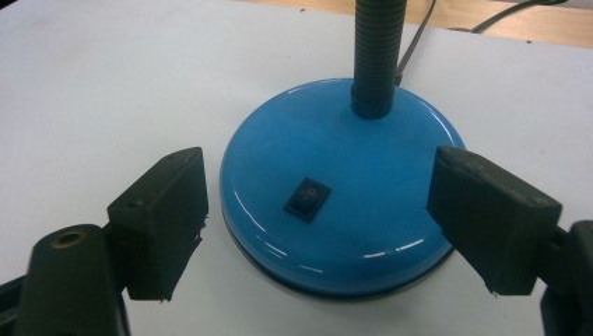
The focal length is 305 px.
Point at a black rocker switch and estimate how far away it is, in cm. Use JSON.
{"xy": [308, 198], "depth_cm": 15.0}
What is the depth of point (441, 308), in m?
0.138
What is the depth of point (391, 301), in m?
0.142
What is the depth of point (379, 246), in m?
0.135
